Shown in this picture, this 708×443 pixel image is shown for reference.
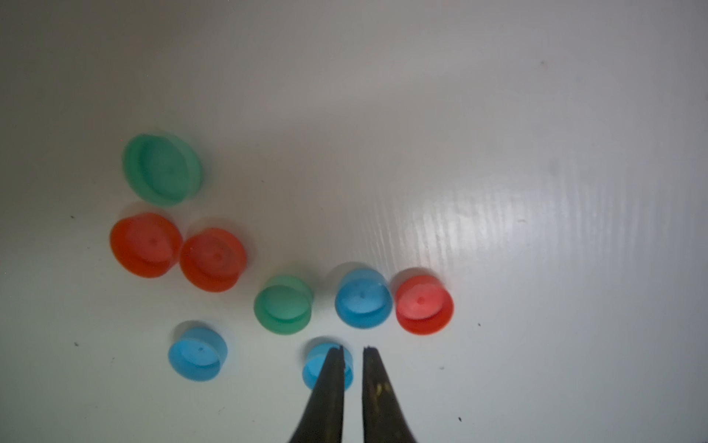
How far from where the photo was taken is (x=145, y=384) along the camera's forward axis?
0.459ft

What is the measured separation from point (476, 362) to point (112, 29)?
0.206m

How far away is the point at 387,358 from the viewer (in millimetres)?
131

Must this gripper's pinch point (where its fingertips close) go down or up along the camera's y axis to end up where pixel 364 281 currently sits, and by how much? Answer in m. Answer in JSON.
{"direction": "up", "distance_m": 0.024}

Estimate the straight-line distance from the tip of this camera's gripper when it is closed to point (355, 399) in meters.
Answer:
0.064

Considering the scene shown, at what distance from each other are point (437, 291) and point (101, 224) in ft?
0.509

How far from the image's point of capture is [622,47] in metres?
0.086

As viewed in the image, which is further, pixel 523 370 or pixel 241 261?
pixel 523 370

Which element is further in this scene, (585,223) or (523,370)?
(523,370)

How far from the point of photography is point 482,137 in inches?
3.78

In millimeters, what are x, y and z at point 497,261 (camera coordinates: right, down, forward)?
(66, 17, 112)

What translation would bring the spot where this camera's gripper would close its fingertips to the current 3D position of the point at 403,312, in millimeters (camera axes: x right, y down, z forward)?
(24, -9, 24)

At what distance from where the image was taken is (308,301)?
116mm

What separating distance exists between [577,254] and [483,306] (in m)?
0.046

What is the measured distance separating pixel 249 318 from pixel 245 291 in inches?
0.58

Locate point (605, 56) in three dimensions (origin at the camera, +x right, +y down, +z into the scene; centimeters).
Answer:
(8.9, -5.4, 8.7)

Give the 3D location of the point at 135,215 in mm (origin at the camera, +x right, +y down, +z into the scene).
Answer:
(-94, -2, 107)

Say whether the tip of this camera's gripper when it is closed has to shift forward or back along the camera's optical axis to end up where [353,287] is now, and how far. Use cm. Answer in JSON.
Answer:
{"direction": "forward", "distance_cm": 2.0}

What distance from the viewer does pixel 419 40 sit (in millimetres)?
86

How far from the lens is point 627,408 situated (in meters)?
0.140

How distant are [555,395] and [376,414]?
13.9cm

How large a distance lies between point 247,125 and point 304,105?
24mm

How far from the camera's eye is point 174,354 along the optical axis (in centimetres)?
12.6

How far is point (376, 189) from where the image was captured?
0.338 ft
